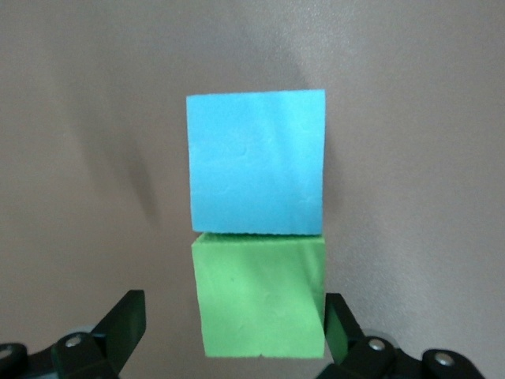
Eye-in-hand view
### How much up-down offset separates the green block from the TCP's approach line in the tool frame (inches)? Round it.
Up: 1 inch

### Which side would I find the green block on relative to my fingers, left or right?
Right

